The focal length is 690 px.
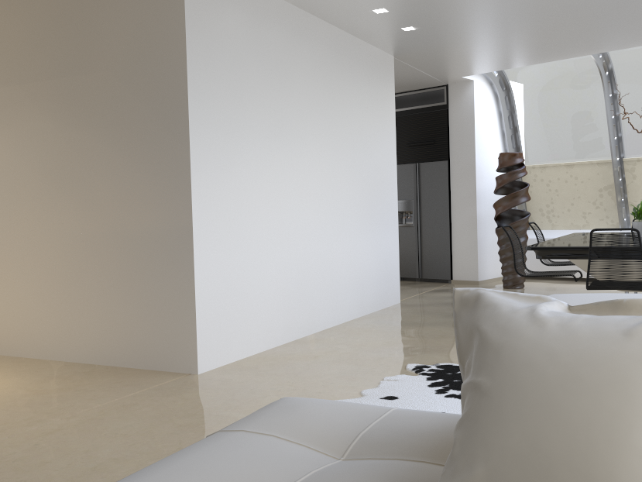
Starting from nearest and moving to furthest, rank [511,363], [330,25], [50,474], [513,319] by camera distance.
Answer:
[511,363]
[513,319]
[50,474]
[330,25]

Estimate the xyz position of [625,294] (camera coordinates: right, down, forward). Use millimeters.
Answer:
(783, 139, 1750)

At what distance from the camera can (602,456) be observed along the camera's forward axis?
981 mm

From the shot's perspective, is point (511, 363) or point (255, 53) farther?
point (255, 53)

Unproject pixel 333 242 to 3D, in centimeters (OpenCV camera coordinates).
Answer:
(12, 1, 660)

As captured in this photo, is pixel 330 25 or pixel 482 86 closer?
pixel 330 25

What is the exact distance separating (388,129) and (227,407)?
4701mm

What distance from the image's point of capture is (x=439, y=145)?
10.1 m

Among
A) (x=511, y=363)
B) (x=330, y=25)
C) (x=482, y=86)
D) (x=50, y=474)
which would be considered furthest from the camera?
(x=482, y=86)

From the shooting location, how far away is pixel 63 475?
297cm

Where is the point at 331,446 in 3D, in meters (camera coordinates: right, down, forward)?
(0.03, 0.55, 1.84)

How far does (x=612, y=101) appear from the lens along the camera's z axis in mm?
9288

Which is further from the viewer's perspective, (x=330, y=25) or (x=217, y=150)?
(x=330, y=25)

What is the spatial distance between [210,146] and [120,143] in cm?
67

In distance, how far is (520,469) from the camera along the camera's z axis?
105 cm

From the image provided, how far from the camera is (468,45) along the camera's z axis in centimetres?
756

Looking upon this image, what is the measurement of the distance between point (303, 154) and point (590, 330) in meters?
5.09

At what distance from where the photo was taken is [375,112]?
752 cm

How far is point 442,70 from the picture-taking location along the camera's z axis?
29.3 ft

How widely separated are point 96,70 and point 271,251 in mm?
1906

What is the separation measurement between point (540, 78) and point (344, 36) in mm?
4183

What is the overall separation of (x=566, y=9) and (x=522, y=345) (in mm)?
5934

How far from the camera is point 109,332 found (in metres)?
5.13
